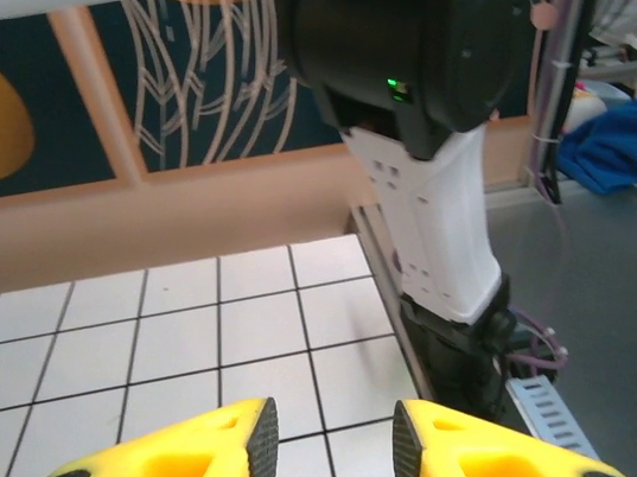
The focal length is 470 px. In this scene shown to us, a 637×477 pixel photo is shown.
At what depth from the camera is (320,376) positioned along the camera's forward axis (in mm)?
492

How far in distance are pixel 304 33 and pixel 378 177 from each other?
0.288 ft

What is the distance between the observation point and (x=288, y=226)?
2.390ft

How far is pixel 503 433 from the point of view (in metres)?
0.074

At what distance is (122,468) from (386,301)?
1.696 feet

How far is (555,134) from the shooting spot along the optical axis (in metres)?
0.675

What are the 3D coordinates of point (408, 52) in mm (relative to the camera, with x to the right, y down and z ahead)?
(33, -68, 173)

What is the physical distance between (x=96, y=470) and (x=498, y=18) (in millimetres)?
185

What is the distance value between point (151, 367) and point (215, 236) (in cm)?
24.4

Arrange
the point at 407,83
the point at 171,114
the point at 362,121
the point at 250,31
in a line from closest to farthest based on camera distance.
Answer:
the point at 407,83
the point at 362,121
the point at 250,31
the point at 171,114

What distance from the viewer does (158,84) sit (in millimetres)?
580

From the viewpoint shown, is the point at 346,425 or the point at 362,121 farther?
the point at 346,425

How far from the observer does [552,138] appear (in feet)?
2.225

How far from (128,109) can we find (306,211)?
280mm

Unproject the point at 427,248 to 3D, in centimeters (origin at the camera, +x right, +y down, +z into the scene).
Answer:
(6.8, 0.7, 29.3)

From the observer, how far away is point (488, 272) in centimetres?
33.6

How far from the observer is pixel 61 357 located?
1.787 feet

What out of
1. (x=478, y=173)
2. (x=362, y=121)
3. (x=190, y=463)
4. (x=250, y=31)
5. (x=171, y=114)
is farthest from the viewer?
(x=171, y=114)

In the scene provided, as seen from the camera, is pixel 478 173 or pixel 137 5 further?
pixel 137 5

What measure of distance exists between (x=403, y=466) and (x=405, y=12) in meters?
0.152

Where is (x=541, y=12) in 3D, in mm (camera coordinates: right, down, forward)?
(281, -284, 586)

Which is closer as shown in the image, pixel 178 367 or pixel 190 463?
pixel 190 463

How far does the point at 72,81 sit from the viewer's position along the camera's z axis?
22.19 inches
